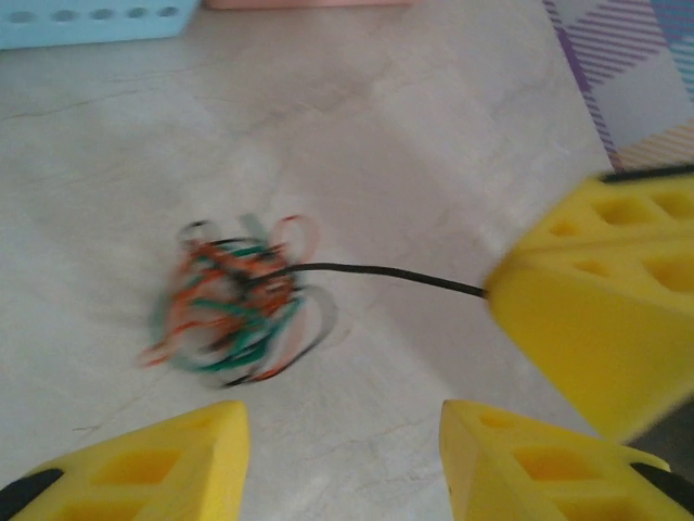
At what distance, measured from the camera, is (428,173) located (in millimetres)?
309

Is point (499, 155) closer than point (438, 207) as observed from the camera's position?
No

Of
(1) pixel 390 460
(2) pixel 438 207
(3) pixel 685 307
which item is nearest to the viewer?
(3) pixel 685 307

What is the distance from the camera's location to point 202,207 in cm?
20.7

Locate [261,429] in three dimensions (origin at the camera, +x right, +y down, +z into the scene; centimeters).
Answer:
(-3.7, 7.8, 19.8)

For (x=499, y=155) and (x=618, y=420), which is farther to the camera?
(x=499, y=155)

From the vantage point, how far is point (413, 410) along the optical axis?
25.2cm

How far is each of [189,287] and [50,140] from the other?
0.272 feet

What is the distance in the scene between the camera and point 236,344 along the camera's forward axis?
20.1 centimetres

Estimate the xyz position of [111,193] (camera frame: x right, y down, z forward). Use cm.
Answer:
(-10.0, -3.0, 18.5)

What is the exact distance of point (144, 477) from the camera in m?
0.072

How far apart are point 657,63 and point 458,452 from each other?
61.4 cm

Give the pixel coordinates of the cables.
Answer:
(233, 309)

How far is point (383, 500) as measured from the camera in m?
0.226

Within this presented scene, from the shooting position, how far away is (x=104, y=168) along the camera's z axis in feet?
0.608

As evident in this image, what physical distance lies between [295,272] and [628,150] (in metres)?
0.536

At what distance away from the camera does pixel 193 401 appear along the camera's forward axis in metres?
0.184

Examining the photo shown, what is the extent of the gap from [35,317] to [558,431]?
0.176 metres
